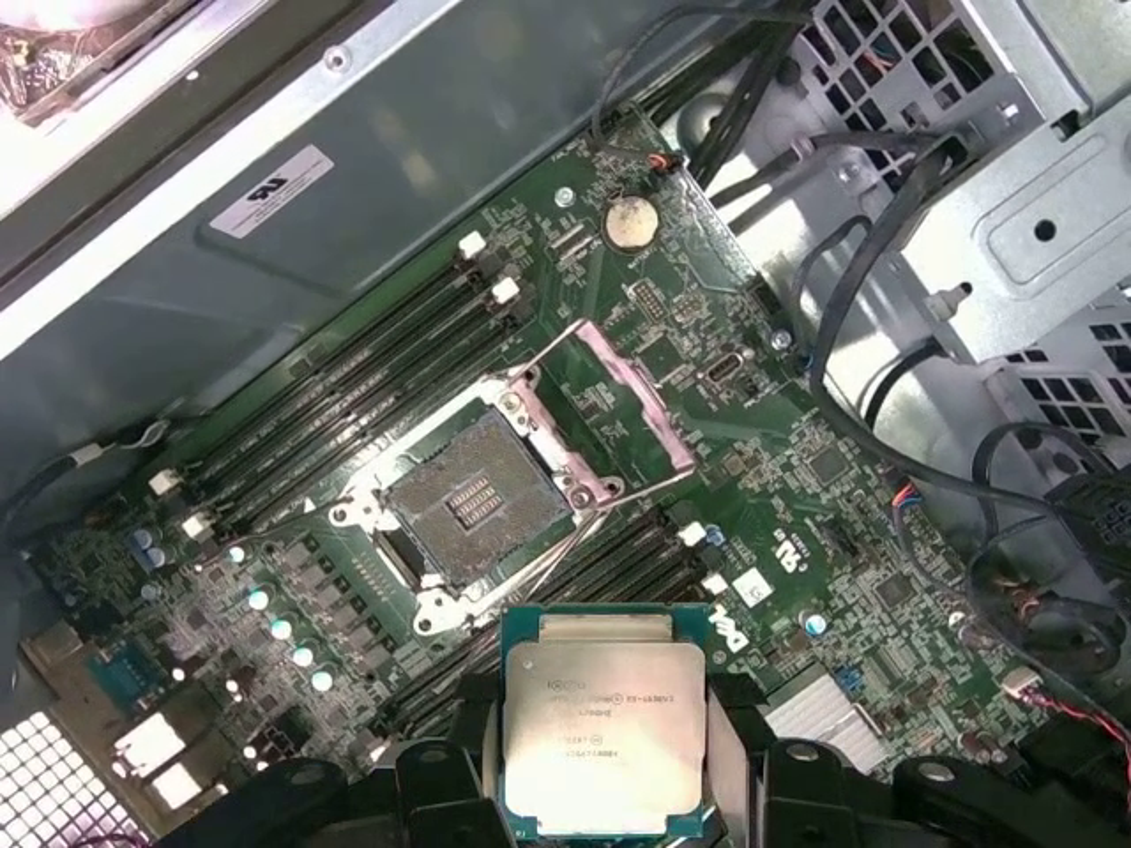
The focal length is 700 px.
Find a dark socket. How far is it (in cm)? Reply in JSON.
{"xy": [474, 513], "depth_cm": 27.9}
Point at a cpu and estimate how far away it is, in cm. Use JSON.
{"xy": [605, 742], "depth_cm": 14.4}
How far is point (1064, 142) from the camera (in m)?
0.191
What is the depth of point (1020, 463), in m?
0.295
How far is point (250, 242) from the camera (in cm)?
17.9
